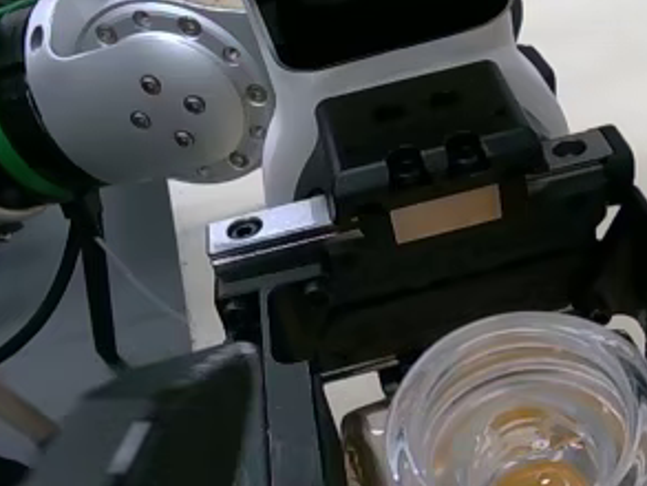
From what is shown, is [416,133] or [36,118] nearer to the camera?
[416,133]

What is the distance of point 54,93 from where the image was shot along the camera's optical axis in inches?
9.63

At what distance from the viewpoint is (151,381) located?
8.3 centimetres

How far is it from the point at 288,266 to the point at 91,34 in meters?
0.122

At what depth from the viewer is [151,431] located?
2.89 inches

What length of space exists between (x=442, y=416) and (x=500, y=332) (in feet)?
0.052

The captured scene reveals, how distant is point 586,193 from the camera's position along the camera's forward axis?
14.2 cm

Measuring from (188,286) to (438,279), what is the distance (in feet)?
0.704

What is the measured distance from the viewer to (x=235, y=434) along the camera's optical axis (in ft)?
0.302

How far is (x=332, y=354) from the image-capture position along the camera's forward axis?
0.158 m

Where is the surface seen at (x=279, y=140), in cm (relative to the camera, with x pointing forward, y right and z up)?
(16.9, -0.8, 1.9)

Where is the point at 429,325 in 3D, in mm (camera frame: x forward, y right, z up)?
(158, 19, -15)

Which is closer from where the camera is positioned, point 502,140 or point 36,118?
point 502,140

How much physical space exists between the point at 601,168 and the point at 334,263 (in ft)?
0.153

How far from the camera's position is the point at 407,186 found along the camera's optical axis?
0.138 m

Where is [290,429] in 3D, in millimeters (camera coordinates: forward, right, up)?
(131, -5, -28)

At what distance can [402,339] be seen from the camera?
159 mm

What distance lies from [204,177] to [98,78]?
0.040 meters

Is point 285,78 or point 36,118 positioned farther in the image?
point 36,118

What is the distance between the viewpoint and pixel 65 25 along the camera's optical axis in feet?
0.800

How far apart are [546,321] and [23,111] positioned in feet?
0.574
